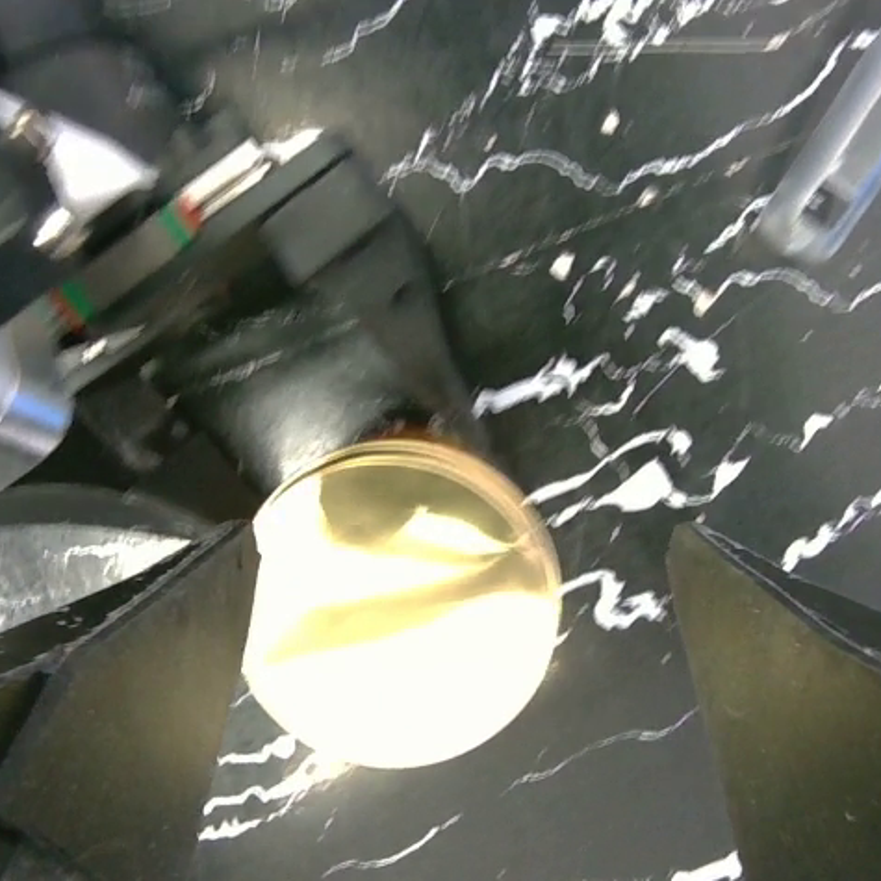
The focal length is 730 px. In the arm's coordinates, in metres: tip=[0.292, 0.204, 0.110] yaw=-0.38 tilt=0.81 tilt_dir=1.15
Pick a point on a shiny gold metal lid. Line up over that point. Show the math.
Shiny gold metal lid: pixel (403, 629)
Going straight down, the gripper lands at: (459, 514)
Error right in the picture: about -0.015 m
Error up in the picture: about -0.029 m
Picture right, in the arm's axes = (cos(yaw), sin(yaw)) = (cos(-0.38), sin(-0.38)) = (0.929, -0.371)
Picture up, in the arm's axes = (-sin(yaw), cos(yaw)) = (0.371, 0.929)
Move = error right * picture right + error up * picture up = -0.015 * (0.929, -0.371) + (-0.029) * (0.371, 0.929) = (-0.025, -0.021) m
Target = tip + move = (0.292, 0.204) + (-0.025, -0.021) = (0.267, 0.183) m
Distance to move = sqrt((-0.025)^2 + (-0.021)^2) = 0.033 m
Already lined up (within 0.02 m)? 0.033 >= 0.02, so no
